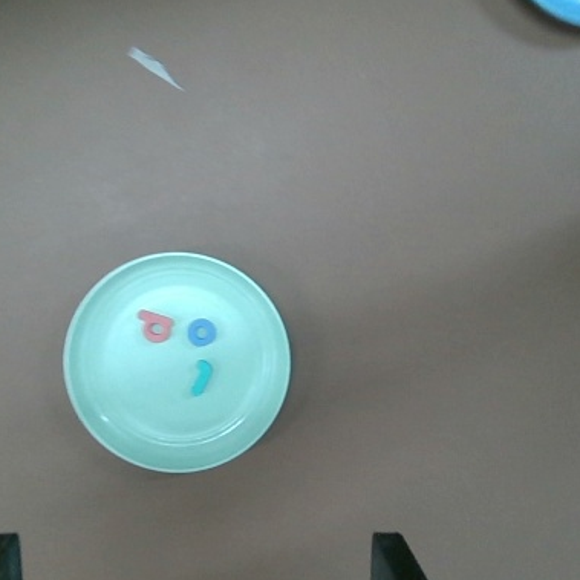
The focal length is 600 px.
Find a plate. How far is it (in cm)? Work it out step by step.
Pixel: (178, 361)
Edge pixels: (65, 362), (290, 362)
Size in the image = 290 - 65 = 225 px
True size ~ 19.8 cm
Depth = focal length * true size / size in the image = 600 * 19.8 / 225 = 52.8 cm
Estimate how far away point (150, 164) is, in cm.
52.9
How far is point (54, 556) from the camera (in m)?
0.560
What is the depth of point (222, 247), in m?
0.540
